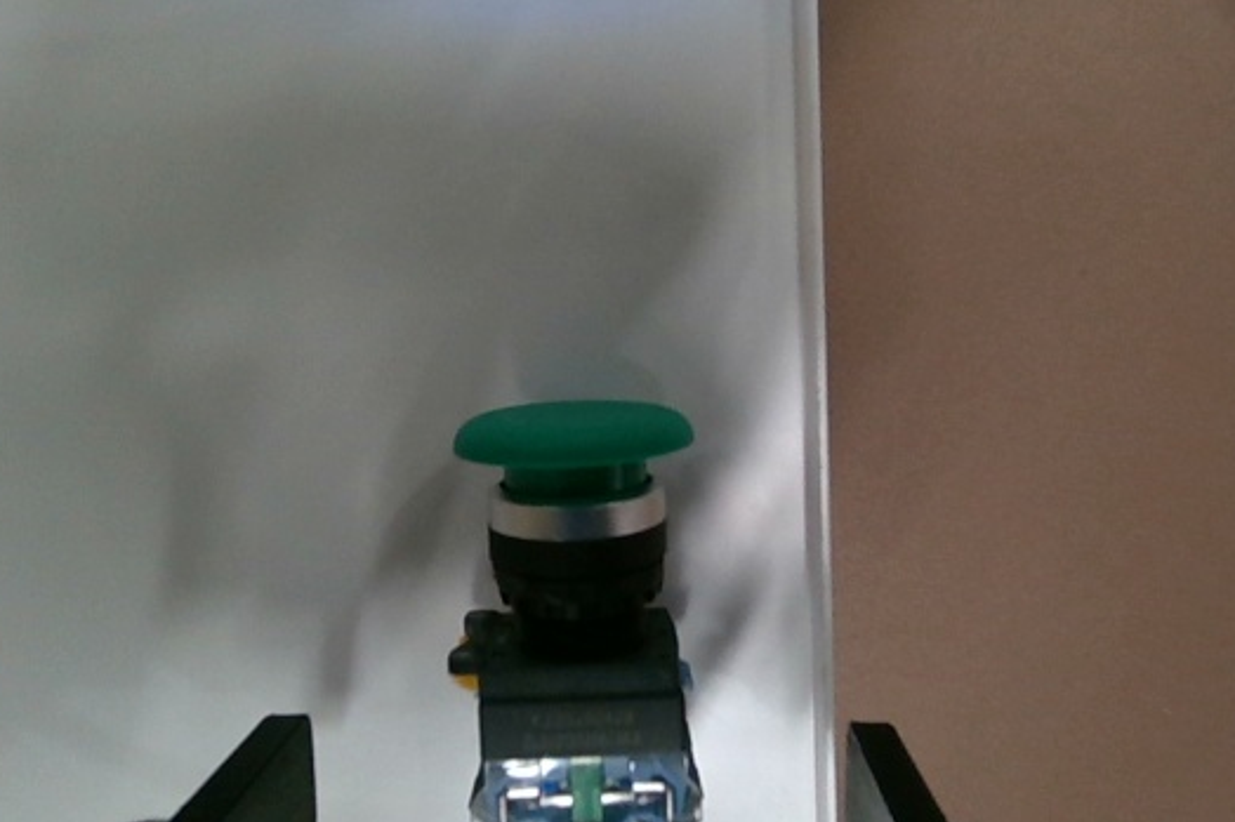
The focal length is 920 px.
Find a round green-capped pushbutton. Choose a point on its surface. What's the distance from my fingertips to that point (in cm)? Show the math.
Where the fingertips would meet: at (589, 745), depth ≈ 16.4 cm
Round green-capped pushbutton: at (562, 451), depth ≈ 14.7 cm
Forward = object depth − fingertip depth = 14.7 − 16.4 = -1.7 cm
Right of the fingertips ≈ -0.3 cm
Down from the fingertips ≈ -5.4 cm
Distance = √(forward² + right² + down²) = √((-1.7)² + (-0.3)² + (-5.4)²) = 5.7 cm
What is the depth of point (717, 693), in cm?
17.4
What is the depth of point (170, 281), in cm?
16.9
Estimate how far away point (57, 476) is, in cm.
17.0
